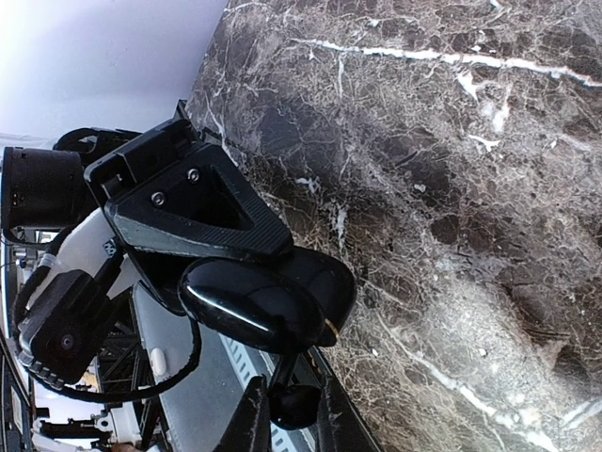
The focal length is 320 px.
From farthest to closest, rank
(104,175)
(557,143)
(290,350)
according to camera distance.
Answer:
(104,175), (557,143), (290,350)

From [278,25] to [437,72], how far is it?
0.216 metres

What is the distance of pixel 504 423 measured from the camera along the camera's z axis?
4.61 inches

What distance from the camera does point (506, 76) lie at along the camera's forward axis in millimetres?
129

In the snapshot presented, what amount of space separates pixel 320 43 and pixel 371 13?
0.189 ft

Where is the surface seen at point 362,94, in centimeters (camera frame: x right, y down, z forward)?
(5.0, -9.3, 21.0)

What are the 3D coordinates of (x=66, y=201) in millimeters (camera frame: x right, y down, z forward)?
(-150, -17, 177)

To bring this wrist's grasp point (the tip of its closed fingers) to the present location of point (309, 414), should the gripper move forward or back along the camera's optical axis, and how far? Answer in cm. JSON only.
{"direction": "back", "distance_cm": 2.4}

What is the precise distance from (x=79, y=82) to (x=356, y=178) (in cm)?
53.8

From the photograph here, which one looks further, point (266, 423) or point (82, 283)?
point (82, 283)

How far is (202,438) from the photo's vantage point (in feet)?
1.291

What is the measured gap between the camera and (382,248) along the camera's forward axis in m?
0.192

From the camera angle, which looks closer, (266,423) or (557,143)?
(266,423)

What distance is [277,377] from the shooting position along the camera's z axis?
9.3cm

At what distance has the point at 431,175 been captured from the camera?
0.549ft

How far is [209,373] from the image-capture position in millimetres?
375

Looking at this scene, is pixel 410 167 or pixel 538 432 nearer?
pixel 538 432

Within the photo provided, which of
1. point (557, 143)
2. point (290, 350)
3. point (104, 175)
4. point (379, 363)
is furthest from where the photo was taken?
point (379, 363)

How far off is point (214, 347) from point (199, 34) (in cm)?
50.4

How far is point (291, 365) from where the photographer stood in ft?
0.318

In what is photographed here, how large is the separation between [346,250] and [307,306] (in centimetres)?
13.1

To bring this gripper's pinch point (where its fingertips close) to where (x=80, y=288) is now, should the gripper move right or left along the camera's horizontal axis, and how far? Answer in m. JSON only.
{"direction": "left", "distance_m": 0.097}

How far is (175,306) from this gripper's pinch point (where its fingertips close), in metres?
0.093

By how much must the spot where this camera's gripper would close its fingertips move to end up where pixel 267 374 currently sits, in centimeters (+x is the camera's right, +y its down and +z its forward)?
(-2.3, 8.2, 17.9)

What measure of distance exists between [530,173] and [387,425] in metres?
0.168

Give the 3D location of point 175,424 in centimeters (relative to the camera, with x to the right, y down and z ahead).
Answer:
(-21.7, 36.6, 49.6)

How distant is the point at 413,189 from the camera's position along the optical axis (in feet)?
0.580
